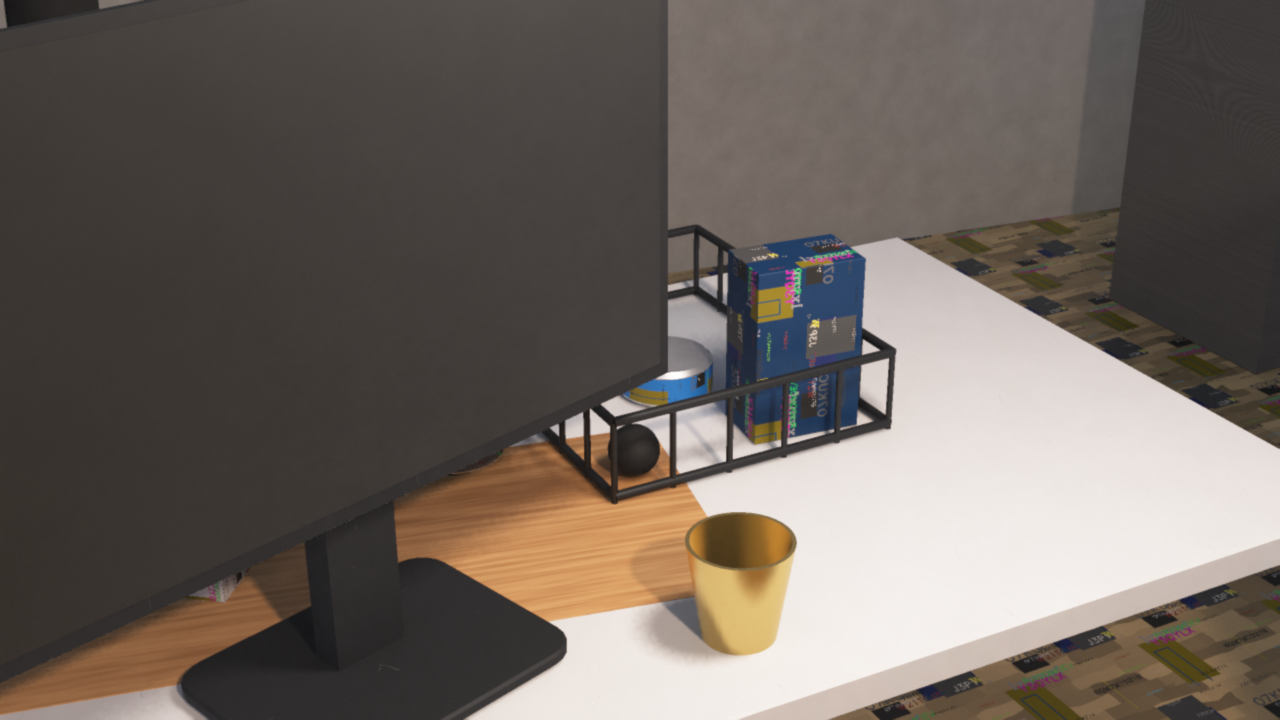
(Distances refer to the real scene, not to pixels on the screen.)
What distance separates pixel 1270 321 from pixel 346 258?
283.5 cm

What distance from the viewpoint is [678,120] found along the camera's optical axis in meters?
3.847

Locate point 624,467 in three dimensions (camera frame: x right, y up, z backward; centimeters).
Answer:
(-1.2, -8.6, -135.7)

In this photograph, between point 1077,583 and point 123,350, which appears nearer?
point 123,350

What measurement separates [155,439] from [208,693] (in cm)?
23.1

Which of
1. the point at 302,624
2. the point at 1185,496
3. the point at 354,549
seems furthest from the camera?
the point at 1185,496

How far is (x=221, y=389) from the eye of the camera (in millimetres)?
970

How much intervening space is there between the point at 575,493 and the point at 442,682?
276mm

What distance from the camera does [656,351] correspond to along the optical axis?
1.247 metres

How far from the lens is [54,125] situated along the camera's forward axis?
0.846m

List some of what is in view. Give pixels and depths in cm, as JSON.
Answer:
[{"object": "box", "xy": [793, 332], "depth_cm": 139.1}]

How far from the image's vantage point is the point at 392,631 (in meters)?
1.146

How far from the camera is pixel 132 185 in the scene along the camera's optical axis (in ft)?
2.915

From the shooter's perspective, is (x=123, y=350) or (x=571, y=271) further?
(x=571, y=271)

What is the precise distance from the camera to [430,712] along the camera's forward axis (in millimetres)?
1080

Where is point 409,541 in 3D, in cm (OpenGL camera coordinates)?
(-17.6, -13.8, -128.8)

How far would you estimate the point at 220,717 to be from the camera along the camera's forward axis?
1.079 meters

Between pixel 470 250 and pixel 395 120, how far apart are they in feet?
0.365
